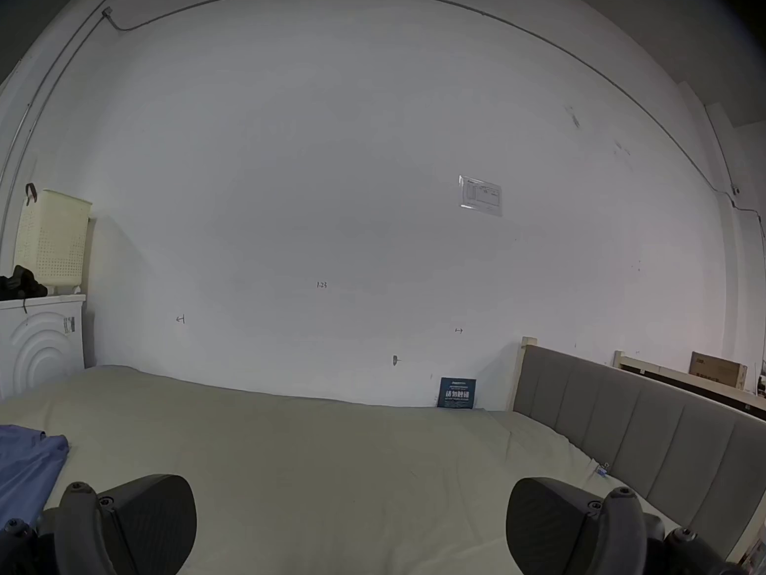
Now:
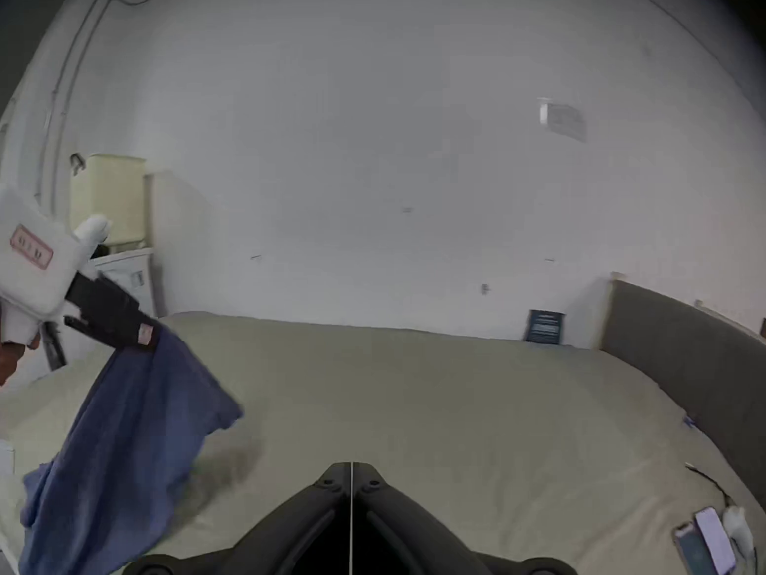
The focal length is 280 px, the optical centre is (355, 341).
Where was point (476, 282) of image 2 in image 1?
[387, 354]
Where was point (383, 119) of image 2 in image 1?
[312, 194]
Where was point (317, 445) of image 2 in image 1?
[219, 511]
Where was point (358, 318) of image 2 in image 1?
[274, 386]
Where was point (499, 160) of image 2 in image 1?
[416, 237]
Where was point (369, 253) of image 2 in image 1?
[286, 324]
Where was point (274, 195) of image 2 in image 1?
[203, 260]
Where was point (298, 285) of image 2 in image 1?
[218, 350]
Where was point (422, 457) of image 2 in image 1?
[316, 524]
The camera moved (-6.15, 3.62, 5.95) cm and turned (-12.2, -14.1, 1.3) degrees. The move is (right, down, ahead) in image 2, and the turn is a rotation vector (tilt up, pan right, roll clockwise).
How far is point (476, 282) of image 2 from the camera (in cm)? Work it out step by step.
Match in image 1: (387, 354)
Lens distortion: too large to triangulate
Estimated depth ≈ 104.6 cm
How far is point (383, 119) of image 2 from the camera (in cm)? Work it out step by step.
Match in image 1: (312, 194)
Lens distortion: too large to triangulate
Estimated depth ≈ 88.3 cm
